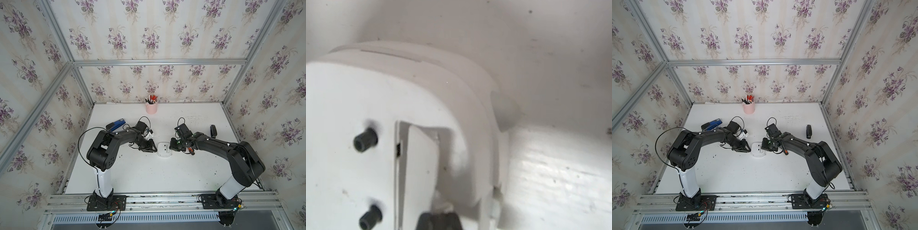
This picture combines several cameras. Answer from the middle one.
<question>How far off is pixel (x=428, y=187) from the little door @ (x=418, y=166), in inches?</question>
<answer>Around 0.3 inches.</answer>
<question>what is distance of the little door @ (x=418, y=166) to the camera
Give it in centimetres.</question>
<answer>Around 10.4 centimetres.</answer>
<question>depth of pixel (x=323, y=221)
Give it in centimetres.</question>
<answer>Around 14.5 centimetres.</answer>
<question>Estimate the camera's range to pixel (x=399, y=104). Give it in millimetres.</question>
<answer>Around 101 millimetres.</answer>
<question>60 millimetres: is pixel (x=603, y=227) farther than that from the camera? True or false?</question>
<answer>True.</answer>
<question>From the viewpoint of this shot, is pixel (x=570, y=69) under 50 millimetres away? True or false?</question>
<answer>False.</answer>
